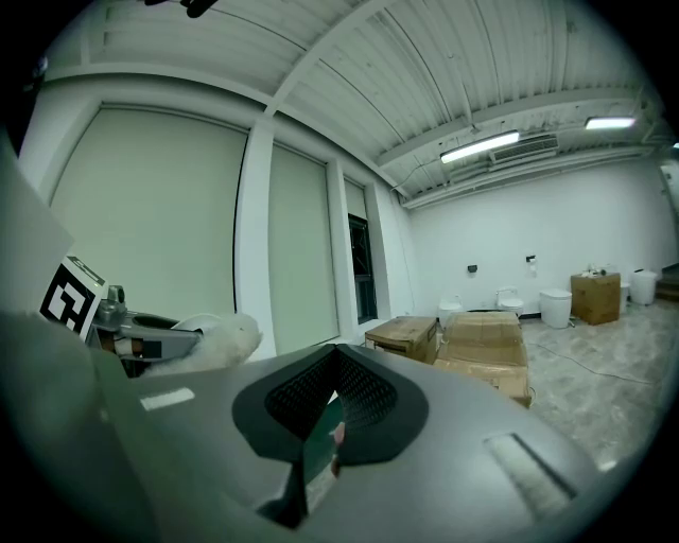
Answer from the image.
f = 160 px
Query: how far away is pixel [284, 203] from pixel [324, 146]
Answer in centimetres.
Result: Approximately 83.0 centimetres.
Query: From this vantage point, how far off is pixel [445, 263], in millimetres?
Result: That's 2520 millimetres.
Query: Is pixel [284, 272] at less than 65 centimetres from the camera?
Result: no
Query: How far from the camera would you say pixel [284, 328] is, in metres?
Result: Estimated at 1.188 metres.
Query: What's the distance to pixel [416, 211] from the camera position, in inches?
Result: Pixel [416, 211] sits about 113.7 inches away.
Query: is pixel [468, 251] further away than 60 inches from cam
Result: yes
